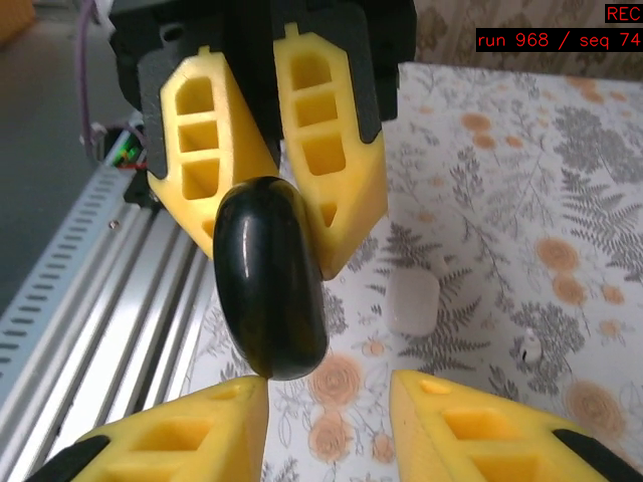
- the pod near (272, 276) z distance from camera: 3.1in
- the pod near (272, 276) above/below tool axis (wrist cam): 1.2in up
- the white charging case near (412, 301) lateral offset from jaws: 2.9in right
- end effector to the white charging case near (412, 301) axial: 8.0in
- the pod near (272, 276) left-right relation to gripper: left
